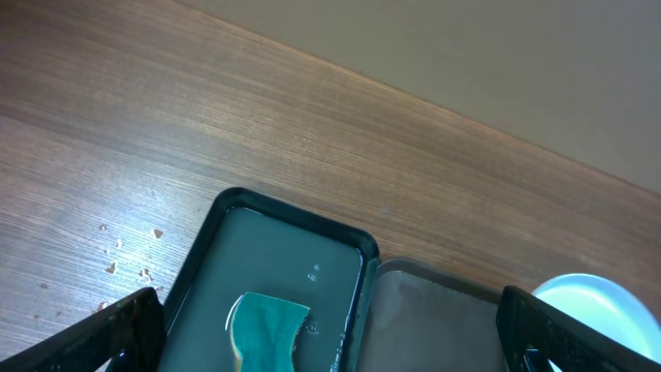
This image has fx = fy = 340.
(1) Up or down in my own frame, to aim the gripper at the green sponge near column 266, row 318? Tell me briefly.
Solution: Go down.
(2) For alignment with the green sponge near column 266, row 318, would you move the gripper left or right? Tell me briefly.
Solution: Left, I think.
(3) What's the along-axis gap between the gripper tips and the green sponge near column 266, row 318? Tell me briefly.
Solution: The green sponge near column 266, row 318 is 16.6 cm ahead.
